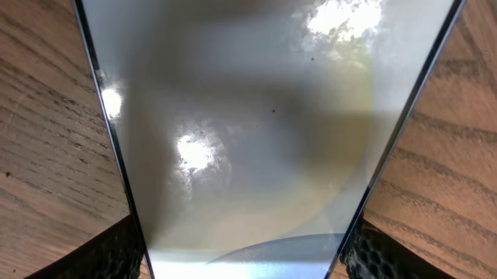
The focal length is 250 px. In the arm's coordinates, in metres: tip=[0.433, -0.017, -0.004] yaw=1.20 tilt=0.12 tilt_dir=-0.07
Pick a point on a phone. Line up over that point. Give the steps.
Phone: at (259, 90)
Where the gripper would land: (246, 227)
Gap right in the picture ≈ 0.004 m
Gap up in the picture ≈ 0.054 m
Picture right, in the arm's axes = (cos(yaw), sin(yaw)) = (cos(1.20), sin(1.20)) = (0.362, 0.932)
Picture up, in the arm's axes = (-sin(yaw), cos(yaw)) = (-0.932, 0.362)
Move = gap right * picture right + gap up * picture up = 0.004 * (0.362, 0.932) + 0.054 * (-0.932, 0.362) = (-0.049, 0.023) m
Target = tip + move = (0.433, -0.017) + (-0.049, 0.023) = (0.384, 0.006) m
Distance to move = sqrt((-0.049)^2 + 0.023^2) = 0.054 m
Already lined up (within 0.02 m)? 0.054 >= 0.02, so no
